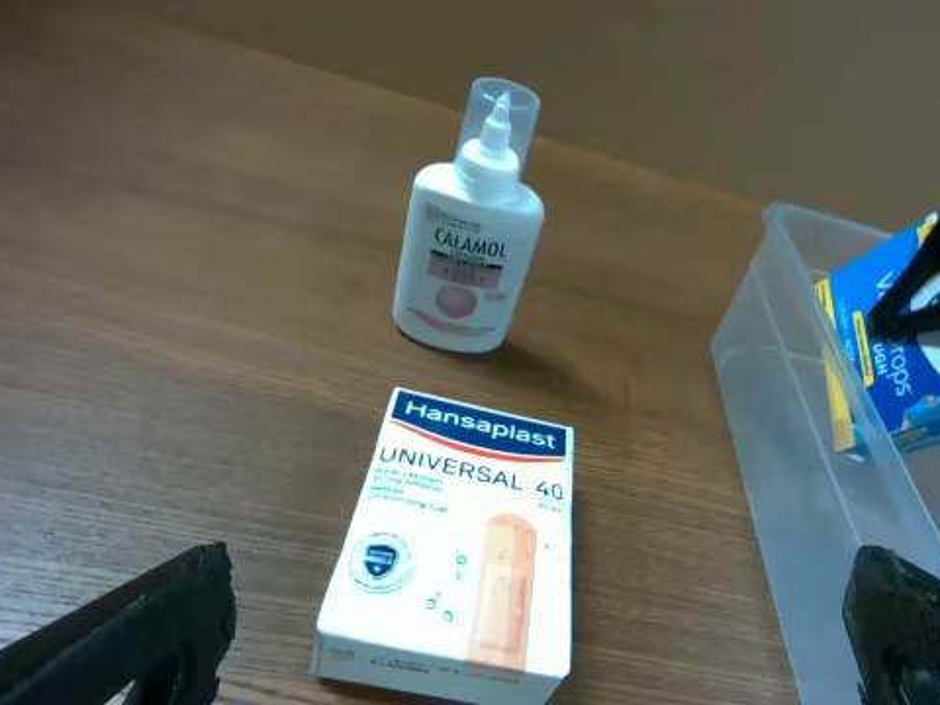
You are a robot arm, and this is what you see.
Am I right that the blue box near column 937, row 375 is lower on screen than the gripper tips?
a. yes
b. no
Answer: b.
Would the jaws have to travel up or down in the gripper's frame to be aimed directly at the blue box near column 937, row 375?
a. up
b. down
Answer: b.
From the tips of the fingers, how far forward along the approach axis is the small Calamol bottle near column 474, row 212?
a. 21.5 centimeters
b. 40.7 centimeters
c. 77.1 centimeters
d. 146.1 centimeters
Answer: a.
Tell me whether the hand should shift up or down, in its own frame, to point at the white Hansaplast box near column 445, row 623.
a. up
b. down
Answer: b.
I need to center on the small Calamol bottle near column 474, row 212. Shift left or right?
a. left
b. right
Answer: a.
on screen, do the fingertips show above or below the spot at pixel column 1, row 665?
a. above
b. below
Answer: a.
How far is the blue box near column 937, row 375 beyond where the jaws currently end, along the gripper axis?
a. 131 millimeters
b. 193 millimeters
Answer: b.
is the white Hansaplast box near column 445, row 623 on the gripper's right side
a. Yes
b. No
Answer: b.
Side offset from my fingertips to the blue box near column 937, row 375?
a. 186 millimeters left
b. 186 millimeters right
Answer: b.
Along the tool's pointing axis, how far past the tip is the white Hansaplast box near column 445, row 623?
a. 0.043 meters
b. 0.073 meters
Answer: b.
